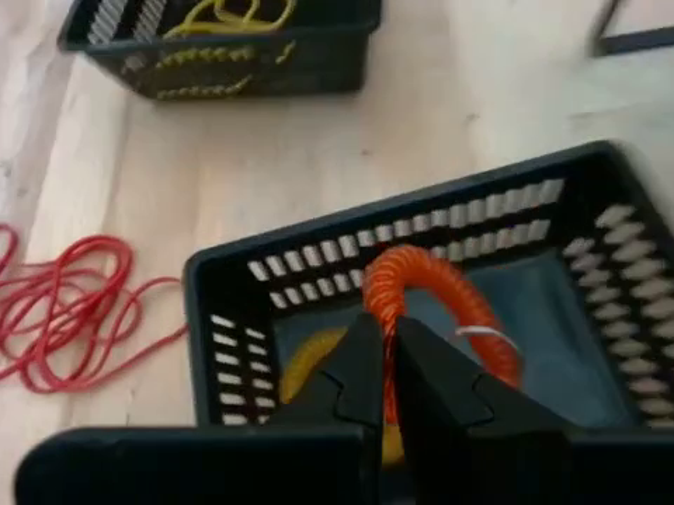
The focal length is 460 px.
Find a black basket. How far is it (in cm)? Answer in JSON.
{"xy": [298, 61], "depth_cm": 21.9}
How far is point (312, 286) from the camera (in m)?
0.18
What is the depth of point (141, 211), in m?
0.23
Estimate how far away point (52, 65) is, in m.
0.29
